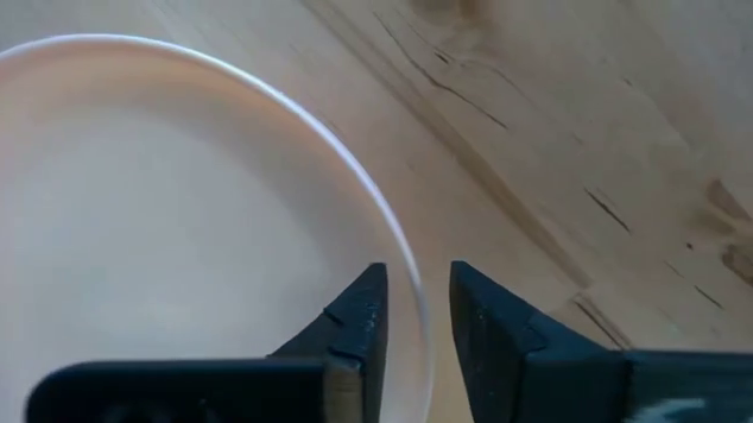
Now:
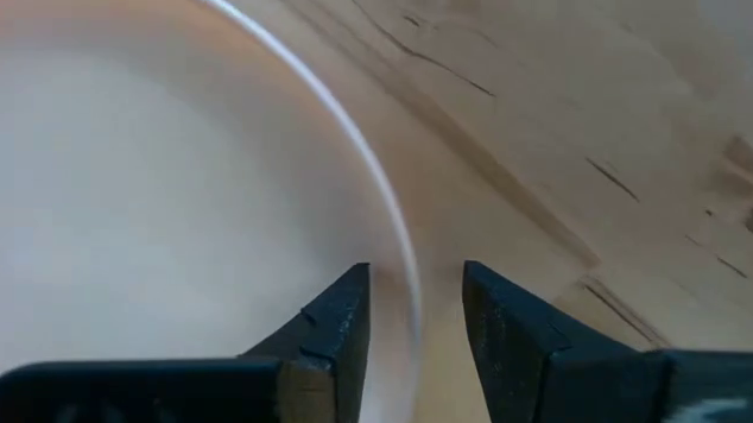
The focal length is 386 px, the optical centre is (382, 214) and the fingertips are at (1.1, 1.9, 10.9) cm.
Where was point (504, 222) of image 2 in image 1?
[507, 240]
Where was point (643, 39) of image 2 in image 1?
[644, 93]
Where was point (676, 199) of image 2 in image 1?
[662, 231]
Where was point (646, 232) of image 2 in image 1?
[635, 259]
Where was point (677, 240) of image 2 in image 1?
[661, 269]
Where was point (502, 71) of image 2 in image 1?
[518, 108]
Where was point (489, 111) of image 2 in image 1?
[503, 141]
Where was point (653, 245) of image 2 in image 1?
[640, 272]
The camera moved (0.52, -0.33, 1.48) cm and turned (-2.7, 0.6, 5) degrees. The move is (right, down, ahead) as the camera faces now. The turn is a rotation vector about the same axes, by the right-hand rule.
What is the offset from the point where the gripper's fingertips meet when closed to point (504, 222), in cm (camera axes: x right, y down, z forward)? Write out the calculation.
Match in image 1: (507, 240)
Lens distortion: small
Corrected for the turn = (507, 240) rotated by (2.7, -0.6, -5) degrees = (503, 211)
Parallax in y = 211 - 222 = -11 px
Pixels from centre = 211 - 214 = -3 px
Depth = (focal length * move down - pixels from centre * move ahead) / parallax = (386 * (-0.33) - (-3) * 1.48) / (-11) = (-127.38 - (-4.44)) / (-11) = -122.94 / (-11) = 11.2 cm
Right of the camera = (x - centre x) * depth / focal length = (504 - 382) * 11.2 / 386 = 3.5 cm
Down from the camera = (y - centre y) * depth / focal length = (222 - 214) * 11.2 / 386 = 0.2 cm
From the fingertips = (right, down, depth) - fingertips = (3.5, 0.2, 11.2) - (1.1, 1.9, 10.9) = (2.4, -1.7, 0.3) cm
Would the fingertips close on that exact spot? maybe
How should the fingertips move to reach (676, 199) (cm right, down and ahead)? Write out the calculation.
Match in image 1: (662, 231)
Lens distortion: small
Corrected for the turn = (662, 231) rotated by (2.7, -0.6, -5) degrees = (656, 189)
Parallax in x = 656 - 676 = -20 px
Pixels from centre = 656 - 382 = 274 px
Depth = (focal length * move right - pixels from centre * move ahead) / parallax = (386 * 0.52 - 274 * 1.48) / (-20) = (200.72 - 405.52) / (-20) = -204.8 / (-20) = 10.2 cm
Right of the camera = (x - centre x) * depth / focal length = (676 - 382) * 10.2 / 386 = 7.8 cm
Down from the camera = (y - centre y) * depth / focal length = (199 - 214) * 10.2 / 386 = -0.4 cm
From the fingertips = (right, down, depth) - fingertips = (7.8, -0.4, 10.2) - (1.1, 1.9, 10.9) = (6.7, -2.3, -0.7) cm
Would the fingertips close on that exact spot? no
